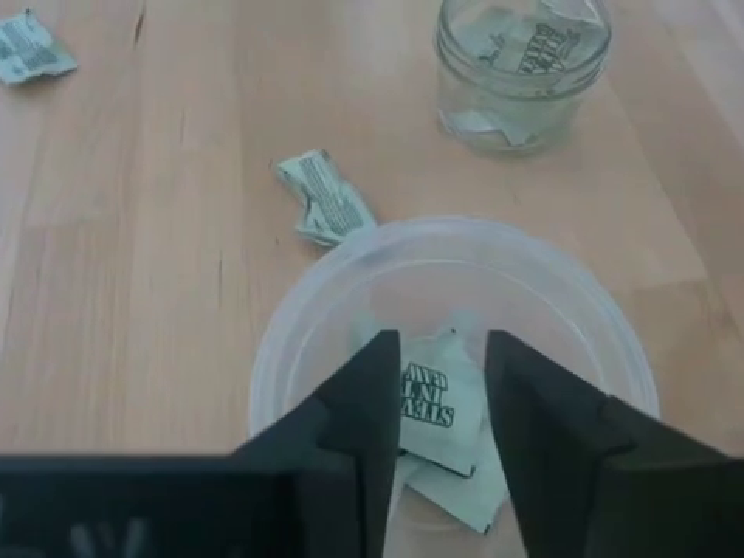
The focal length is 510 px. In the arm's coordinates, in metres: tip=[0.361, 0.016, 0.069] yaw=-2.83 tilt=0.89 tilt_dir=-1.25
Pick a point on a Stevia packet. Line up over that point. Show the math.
Stevia packet: pixel (431, 399)
Going straight down, the gripper lands at: (434, 438)
Offset right in the picture ~ -0.001 m
Offset up in the picture ~ 0.013 m
Picture right, in the arm's axes = (cos(yaw), sin(yaw)) = (cos(-2.83), sin(-2.83)) = (-0.952, -0.307)
Picture up, in the arm's axes = (-sin(yaw), cos(yaw)) = (0.307, -0.952)
Move = offset right * picture right + offset up * picture up = -0.001 * (-0.952, -0.307) + 0.013 * (0.307, -0.952) = (0.005, -0.012) m
Target = tip + move = (0.361, 0.016) + (0.005, -0.012) = (0.366, 0.004) m
Distance to move = sqrt(0.005**2 + (-0.012)**2) = 0.013 m
Lined up before the move (within 0.02 m)? 0.013 < 0.02, so yes
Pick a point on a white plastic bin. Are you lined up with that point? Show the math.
White plastic bin: pixel (276, 335)
Going straight down, the gripper lands at: (434, 438)
Offset right in the picture ~ -0.047 m
Offset up in the picture ~ 0.020 m
Picture right, in the arm's axes = (cos(yaw), sin(yaw)) = (cos(-2.83), sin(-2.83)) = (-0.952, -0.307)
Picture up, in the arm's axes = (-sin(yaw), cos(yaw)) = (0.307, -0.952)
Move = offset right * picture right + offset up * picture up = -0.047 * (-0.952, -0.307) + 0.020 * (0.307, -0.952) = (0.051, -0.005) m
Target = tip + move = (0.361, 0.016) + (0.051, -0.005) = (0.412, 0.011) m
Distance to move = sqrt(0.051**2 + (-0.005)**2) = 0.051 m
Lined up (within 0.02 m)? 0.051 >= 0.02, so no
